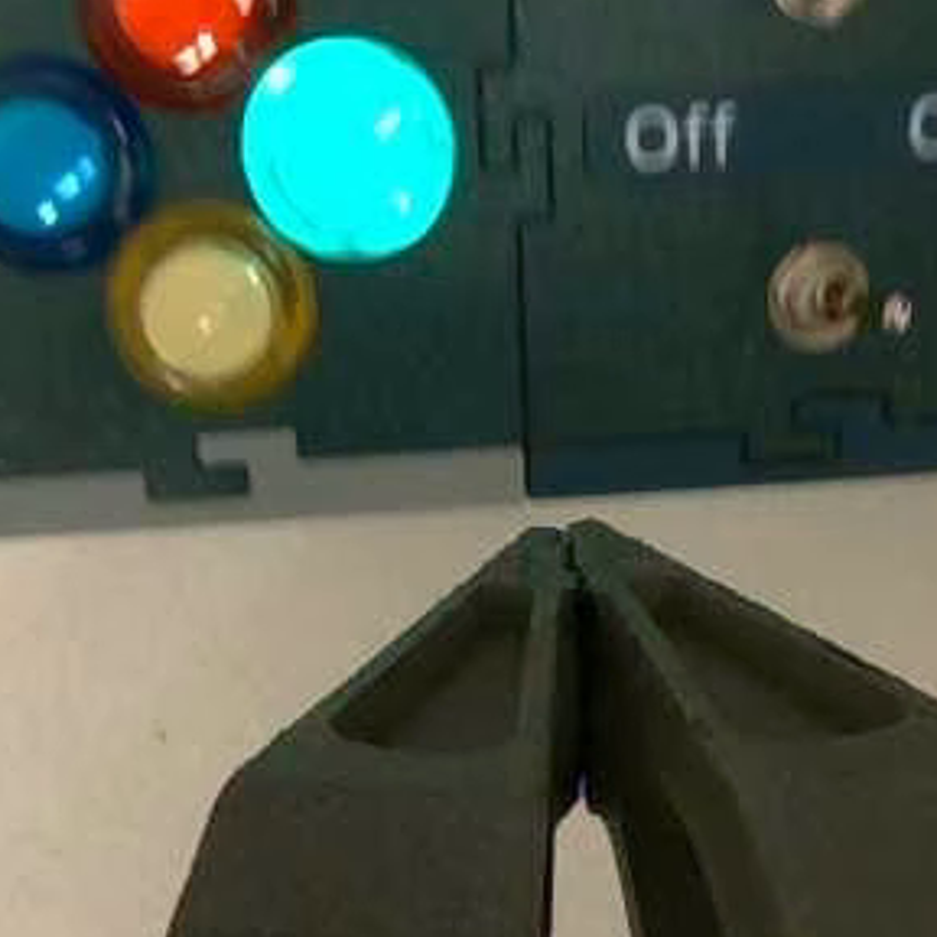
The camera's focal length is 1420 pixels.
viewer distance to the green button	9 in
